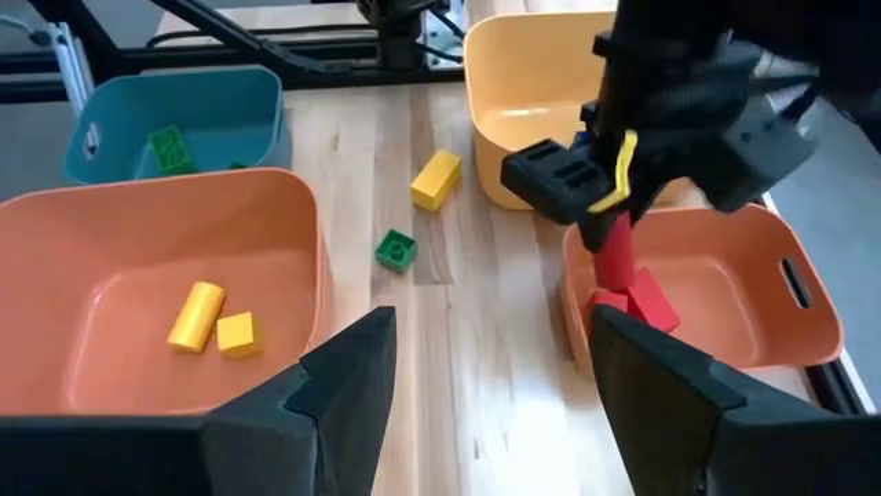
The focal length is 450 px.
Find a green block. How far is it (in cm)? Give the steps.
Location: (397, 248)
Endpoints: (388, 267), (405, 234)
Size in the image = sqrt((405 - 388)**2 + (267 - 234)**2) = 37 px
Physical size ~ 3.8 cm
Depth = focal length * physical size / size in the image = 450 * 3.8 / 37 = 46.2 cm
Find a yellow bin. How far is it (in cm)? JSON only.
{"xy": [530, 69], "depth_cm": 51.3}
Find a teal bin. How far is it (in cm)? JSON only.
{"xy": [207, 95], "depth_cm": 50.4}
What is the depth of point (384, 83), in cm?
58.5
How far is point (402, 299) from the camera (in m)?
0.442
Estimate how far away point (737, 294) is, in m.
0.435
